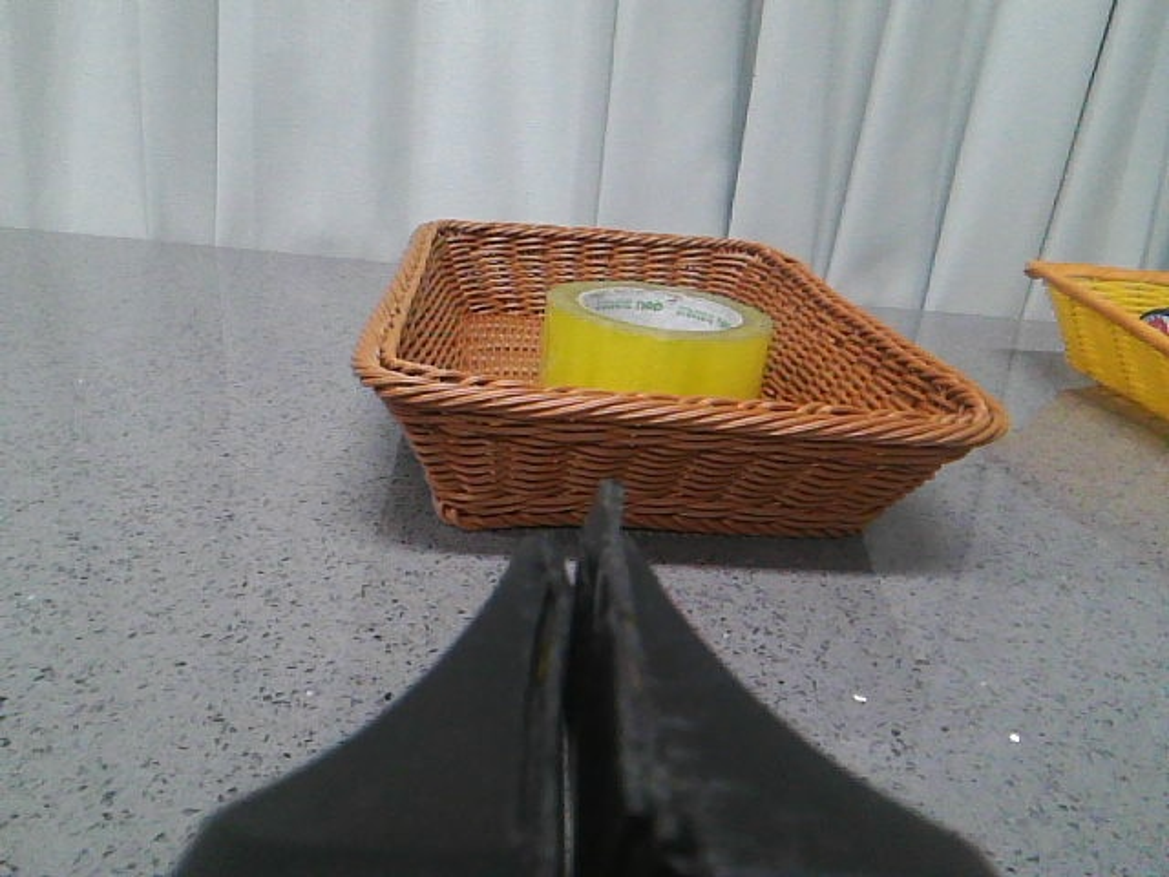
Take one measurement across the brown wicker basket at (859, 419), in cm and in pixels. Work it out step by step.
True span ≈ 23.8 cm
Edge pixels: (358, 373), (974, 384)
Span in the image = √((974 − 358)² + (384 − 373)²) = 616 px
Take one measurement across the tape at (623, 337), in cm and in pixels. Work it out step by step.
True span ≈ 10.3 cm
Edge pixels: (545, 331), (767, 345)
Span in the image = √((767 − 545)² + (345 − 331)²) = 222 px
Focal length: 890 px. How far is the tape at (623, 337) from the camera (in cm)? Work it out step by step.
Depth = focal length × true span / span in the image = 890 × 10.3 / 222 = 41.3 cm
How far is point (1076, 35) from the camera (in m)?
0.738
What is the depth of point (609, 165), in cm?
74.7
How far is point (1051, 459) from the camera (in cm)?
47.9
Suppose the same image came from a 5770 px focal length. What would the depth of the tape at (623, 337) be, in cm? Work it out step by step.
Depth = focal length × true span / span in the image = 5770 × 10.3 / 222 = 267.7 cm
